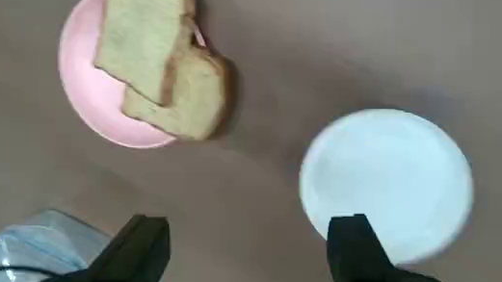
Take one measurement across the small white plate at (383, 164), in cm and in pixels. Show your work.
Real size: about 18.7 cm
Edge pixels: (308, 153), (468, 213)
Size in pixels = sqrt((468 - 308)^2 + (213 - 153)^2) = 171 px
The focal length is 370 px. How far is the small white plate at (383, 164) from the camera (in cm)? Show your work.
Distance from the camera = focal length * real size / size in pixels = 370 * 18.7 / 171 = 40.5 cm
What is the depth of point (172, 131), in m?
0.429
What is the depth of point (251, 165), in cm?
46.9
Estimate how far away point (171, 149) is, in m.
0.488
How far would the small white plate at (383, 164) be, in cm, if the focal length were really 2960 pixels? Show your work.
Distance from the camera = focal length * real size / size in pixels = 2960 * 18.7 / 171 = 323.7 cm
